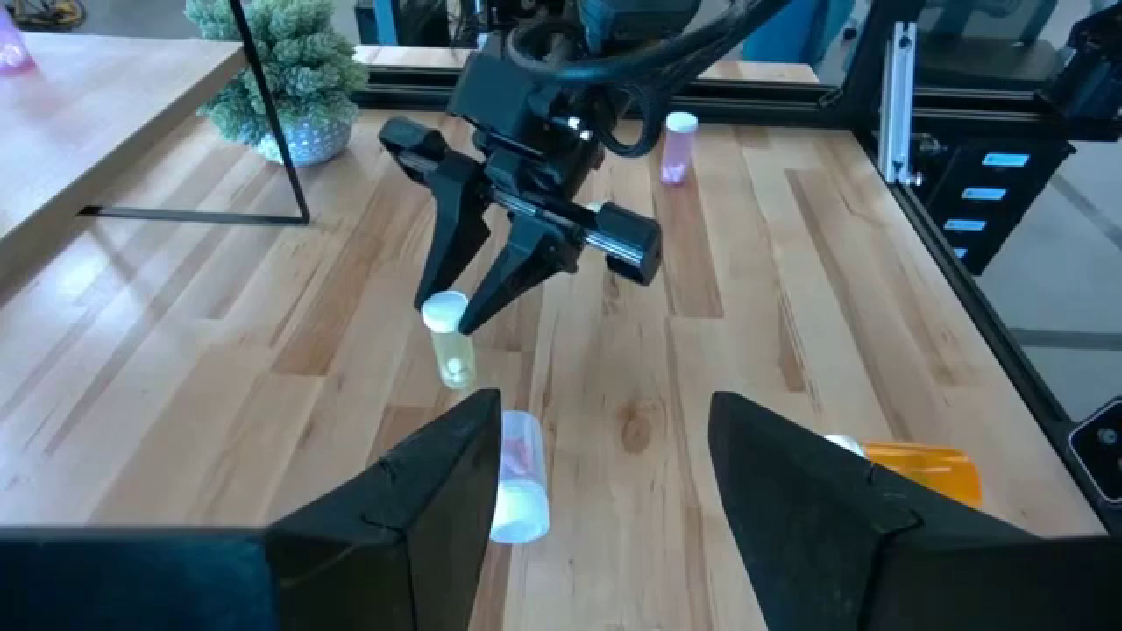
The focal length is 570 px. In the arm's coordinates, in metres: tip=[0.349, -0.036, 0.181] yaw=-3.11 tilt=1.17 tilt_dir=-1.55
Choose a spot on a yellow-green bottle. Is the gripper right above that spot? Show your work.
Yellow-green bottle: pixel (442, 309)
Spot straight below the gripper: below the image
Gap right in the image: about -0.077 m
Gap up in the image: about 0.170 m
Image right, in the arm's axes = (cos(yaw), sin(yaw)) = (cos(-3.11), sin(-3.11)) = (-1.000, -0.032)
Image up, in the arm's axes = (-sin(yaw), cos(yaw)) = (0.032, -1.000)
Move = gap right * image right + gap up * image up = -0.077 * (-1.000, -0.032) + 0.170 * (0.032, -1.000) = (0.082, -0.168) m
New position = tip + move = (0.349, -0.036) + (0.082, -0.168) = (0.431, -0.204) m
Length of the move = sqrt(0.082^2 + (-0.168)^2) = 0.187 m
Lined up (within 0.02 m)? 0.187 >= 0.02, so no
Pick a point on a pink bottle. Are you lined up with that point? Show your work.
Pink bottle: pixel (679, 121)
Spot straight below the gripper: below the image
Gap right in the image: about 0.093 m
Gap up in the image: about 0.413 m
Image right, in the arm's axes = (cos(yaw), sin(yaw)) = (cos(-3.11), sin(-3.11)) = (-1.000, -0.032)
Image up, in the arm's axes = (-sin(yaw), cos(yaw)) = (0.032, -1.000)
Move = gap right * image right + gap up * image up = 0.093 * (-1.000, -0.032) + 0.413 * (0.032, -1.000) = (-0.080, -0.416) m
New position = tip + move = (0.349, -0.036) + (-0.080, -0.416) = (0.269, -0.452) m
Length of the move = sqrt((-0.080)^2 + (-0.416)^2) = 0.424 m
Lined up (within 0.02 m)? 0.424 >= 0.02, so no
